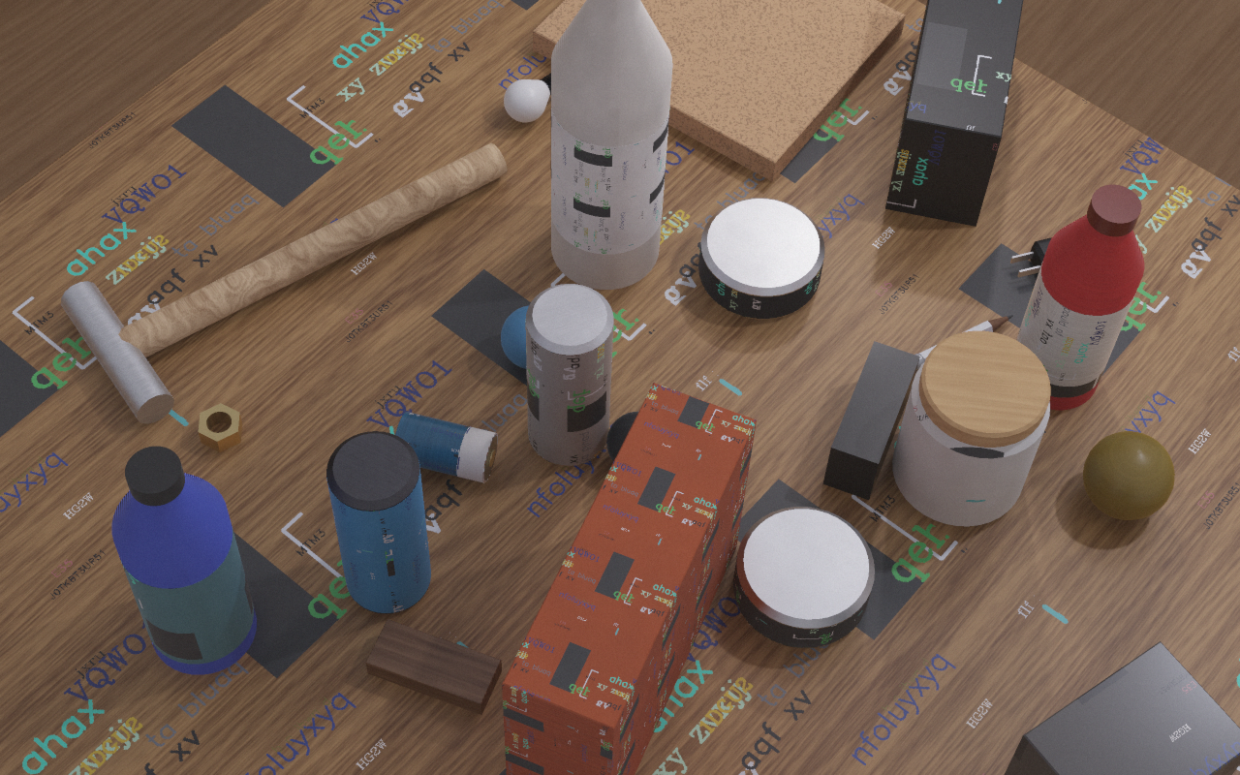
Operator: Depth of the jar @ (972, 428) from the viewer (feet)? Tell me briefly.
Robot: Close to 3.9 feet.
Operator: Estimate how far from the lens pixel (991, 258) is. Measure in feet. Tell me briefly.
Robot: Close to 4.5 feet.
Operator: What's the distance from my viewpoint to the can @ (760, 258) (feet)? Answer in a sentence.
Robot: That's 4.4 feet.
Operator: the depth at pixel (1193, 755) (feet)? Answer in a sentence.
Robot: It's roughly 3.3 feet from the lens.
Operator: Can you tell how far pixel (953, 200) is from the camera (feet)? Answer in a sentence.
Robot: Pixel (953, 200) sits about 4.5 feet away.
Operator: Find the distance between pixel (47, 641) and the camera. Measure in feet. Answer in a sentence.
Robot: It's roughly 3.9 feet from the lens.
